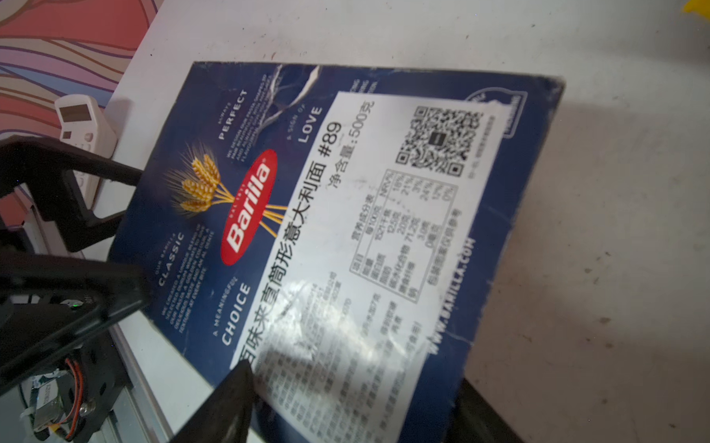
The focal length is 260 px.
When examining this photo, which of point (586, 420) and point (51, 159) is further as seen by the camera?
point (51, 159)

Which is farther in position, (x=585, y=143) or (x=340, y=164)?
(x=585, y=143)

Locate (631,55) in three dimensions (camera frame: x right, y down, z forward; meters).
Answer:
(0.140, -0.079, 0.143)

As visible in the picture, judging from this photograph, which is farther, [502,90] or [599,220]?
[599,220]

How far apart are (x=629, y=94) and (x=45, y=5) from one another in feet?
2.09

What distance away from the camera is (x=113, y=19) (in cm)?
39.8

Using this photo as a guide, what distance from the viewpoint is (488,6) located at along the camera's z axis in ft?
0.59

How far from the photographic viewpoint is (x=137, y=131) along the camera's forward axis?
0.33m

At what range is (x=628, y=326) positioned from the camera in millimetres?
119

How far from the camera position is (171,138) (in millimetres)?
163

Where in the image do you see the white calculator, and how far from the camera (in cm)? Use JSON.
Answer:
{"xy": [78, 119], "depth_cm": 33.2}

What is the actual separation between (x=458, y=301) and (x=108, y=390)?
307 millimetres

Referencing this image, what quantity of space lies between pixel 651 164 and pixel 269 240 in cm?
17.7

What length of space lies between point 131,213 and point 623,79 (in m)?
0.28

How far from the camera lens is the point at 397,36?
0.657 ft

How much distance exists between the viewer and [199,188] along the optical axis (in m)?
0.14

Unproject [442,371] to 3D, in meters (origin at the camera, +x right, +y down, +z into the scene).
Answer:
(0.025, 0.040, 0.077)

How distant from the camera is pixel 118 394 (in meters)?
0.22
